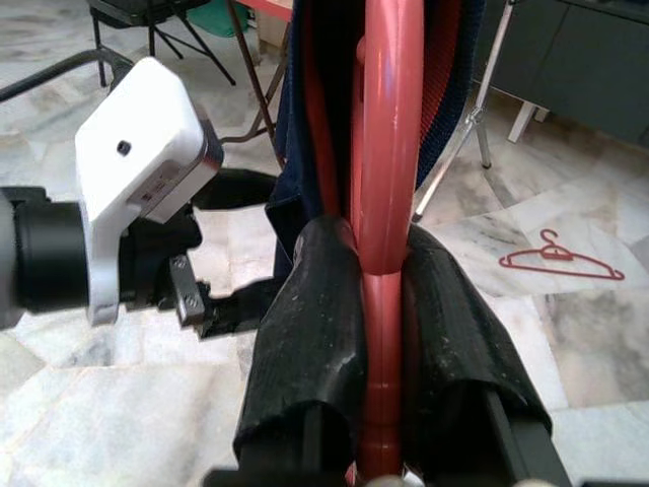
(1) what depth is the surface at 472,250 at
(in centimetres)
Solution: approx. 126.0 centimetres
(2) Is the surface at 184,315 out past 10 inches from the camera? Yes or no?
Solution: no
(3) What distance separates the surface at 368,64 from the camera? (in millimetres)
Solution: approx. 65 millimetres
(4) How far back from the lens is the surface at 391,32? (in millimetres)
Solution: approx. 63 millimetres
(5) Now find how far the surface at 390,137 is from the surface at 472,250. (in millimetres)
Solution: approx. 1274 millimetres
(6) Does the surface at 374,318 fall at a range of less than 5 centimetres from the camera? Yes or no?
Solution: no
